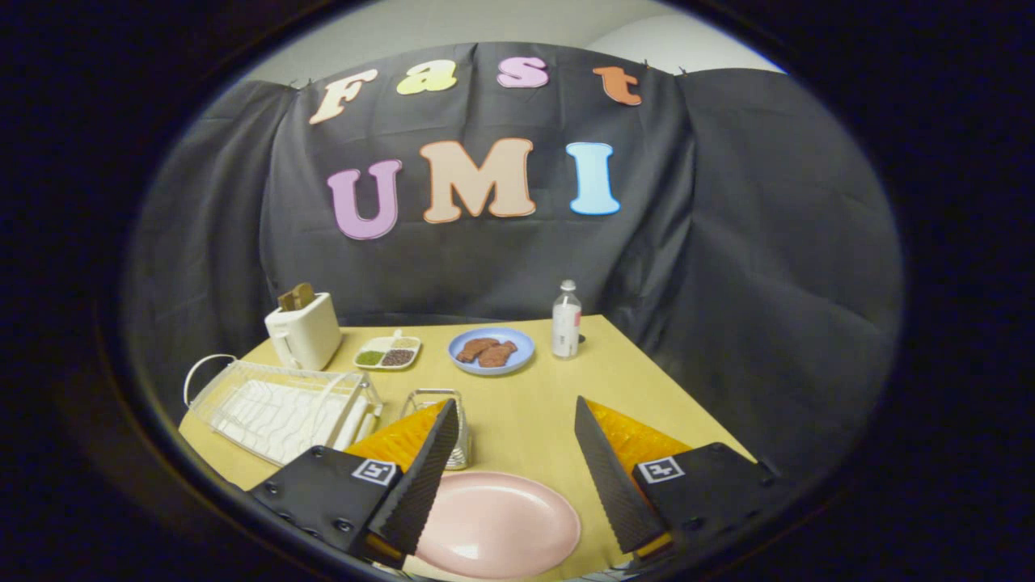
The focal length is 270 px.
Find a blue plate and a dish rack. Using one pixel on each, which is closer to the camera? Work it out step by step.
Blue plate: at (501, 334), depth ≈ 70.0 cm
Dish rack: at (332, 409), depth ≈ 37.2 cm
Comparison: 37.2 < 70.0
Closer: dish rack
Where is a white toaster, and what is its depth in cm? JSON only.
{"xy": [303, 330], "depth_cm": 46.1}
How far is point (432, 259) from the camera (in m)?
0.827
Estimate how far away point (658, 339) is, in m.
0.984
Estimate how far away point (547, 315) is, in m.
0.921
